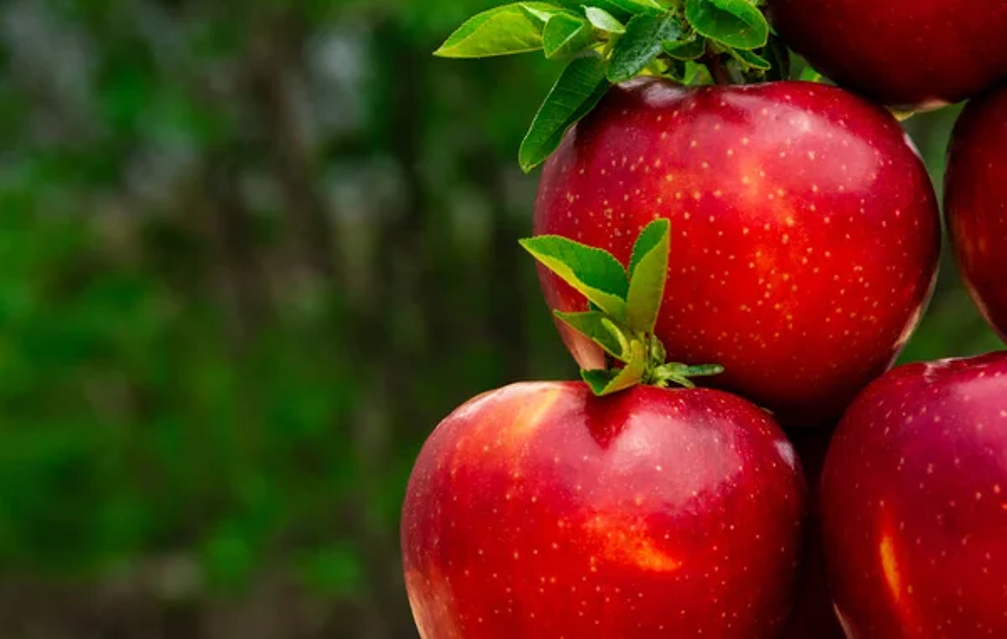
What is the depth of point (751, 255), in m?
0.631
